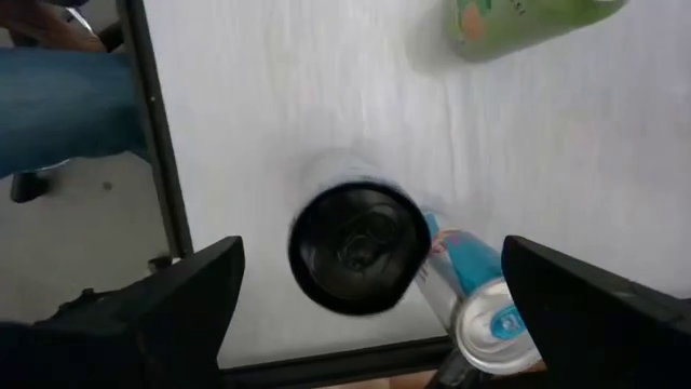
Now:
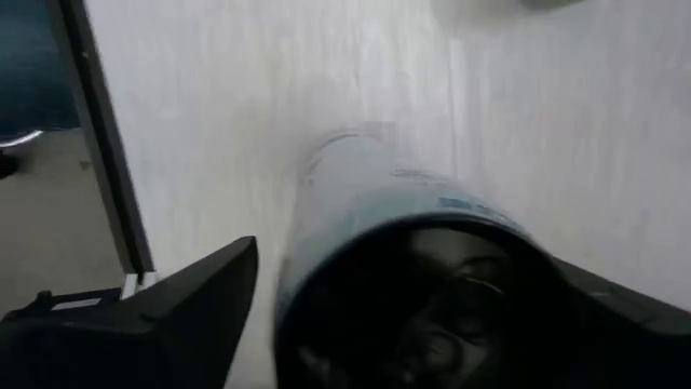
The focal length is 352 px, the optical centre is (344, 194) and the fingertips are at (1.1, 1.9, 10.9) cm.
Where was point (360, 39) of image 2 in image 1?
[344, 83]
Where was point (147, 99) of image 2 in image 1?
[195, 125]
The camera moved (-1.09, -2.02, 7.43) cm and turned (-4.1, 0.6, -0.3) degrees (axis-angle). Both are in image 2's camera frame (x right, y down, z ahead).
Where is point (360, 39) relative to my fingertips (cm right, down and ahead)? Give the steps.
Match in image 1: (344, 83)
Lens distortion: small
With the camera's turn undone = (344, 83) rotated by (4.1, -0.6, 0.3) degrees = (341, 55)
Parallax in x = 341 − 360 = -19 px
Pixels from centre = 341 − 344 = -3 px
Depth = (focal length × move right − pixels from centre × move ahead) / parallax = (352 × (-1.09) − (-3) × 7.43) / (-19) = (-383.68 − (-22.29)) / (-19) = -361.39 / (-19) = 19.0 cm
Right of the camera = (x − centre x) × depth / focal length = (360 − 344) × 19.0 / 352 = 0.9 cm
Down from the camera = (y − centre y) × depth / focal length = (39 − 194) × 19.0 / 352 = -8.4 cm
Offset = (right, down, depth) − fingertips = (0.9, -8.4, 19.0) − (1.1, 1.9, 10.9) = (-0.2, -10.3, 8.1) cm
Between the fingers? no
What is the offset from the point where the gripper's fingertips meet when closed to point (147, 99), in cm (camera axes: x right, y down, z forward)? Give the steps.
Match in image 1: (195, 125)
Lens distortion: small
With the camera's turn undone = (195, 125) rotated by (4.1, -0.6, 0.3) degrees = (188, 97)
Parallax in x = 188 − 147 = 41 px
Pixels from centre = 188 − 344 = -156 px
Depth = (focal length × move right − pixels from centre × move ahead) / parallax = (352 × (-1.09) − (-156) × 7.43) / 41 = (-383.68 − (-1159.08)) / 41 = 775.4 / 41 = 18.9 cm
Right of the camera = (x − centre x) × depth / focal length = (147 − 344) × 18.9 / 352 = -10.6 cm
Down from the camera = (y − centre y) × depth / focal length = (99 − 194) × 18.9 / 352 = -5.1 cm
Offset = (right, down, depth) − fingertips = (-10.6, -5.1, 18.9) − (1.1, 1.9, 10.9) = (-11.7, -7.0, 8.0) cm
Between the fingers? no
